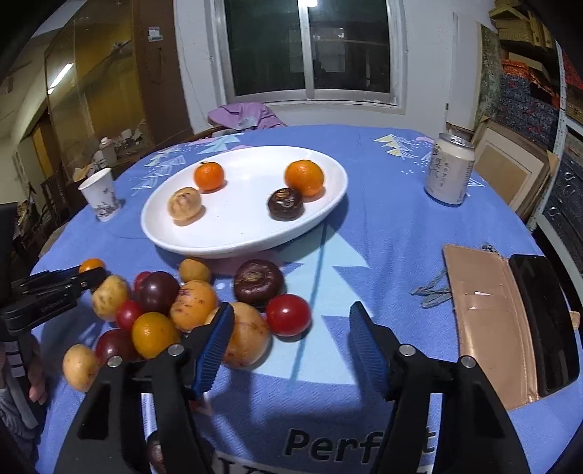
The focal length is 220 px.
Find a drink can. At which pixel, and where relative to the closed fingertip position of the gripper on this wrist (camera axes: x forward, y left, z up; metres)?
(450, 171), offset (0.095, -0.201, 0.136)

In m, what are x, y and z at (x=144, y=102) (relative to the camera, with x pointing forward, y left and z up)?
(0.801, 0.781, 0.774)

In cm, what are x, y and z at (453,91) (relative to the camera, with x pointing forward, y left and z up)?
(82.7, -96.2, 94.1)

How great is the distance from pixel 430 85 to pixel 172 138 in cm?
158.9

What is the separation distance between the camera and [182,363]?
6.8 cm

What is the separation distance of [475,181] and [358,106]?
109.6cm

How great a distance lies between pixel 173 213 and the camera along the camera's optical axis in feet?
0.75

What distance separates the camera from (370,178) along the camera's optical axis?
313 mm

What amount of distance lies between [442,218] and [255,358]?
10.17 inches

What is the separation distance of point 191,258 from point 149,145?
1.24 meters

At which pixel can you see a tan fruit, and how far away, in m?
[248, 338], 0.123 m

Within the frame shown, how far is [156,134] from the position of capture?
97.4cm

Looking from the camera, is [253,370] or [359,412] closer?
[359,412]

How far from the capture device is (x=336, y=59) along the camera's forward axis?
998 mm

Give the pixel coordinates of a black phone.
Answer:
(546, 328)

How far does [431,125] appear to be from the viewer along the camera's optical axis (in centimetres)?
105.0

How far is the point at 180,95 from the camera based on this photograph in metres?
1.07

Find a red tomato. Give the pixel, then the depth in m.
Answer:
(288, 315), 0.138 m

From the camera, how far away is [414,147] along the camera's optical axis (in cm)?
40.4

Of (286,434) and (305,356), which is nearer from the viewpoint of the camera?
(286,434)

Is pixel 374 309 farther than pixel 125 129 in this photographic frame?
No
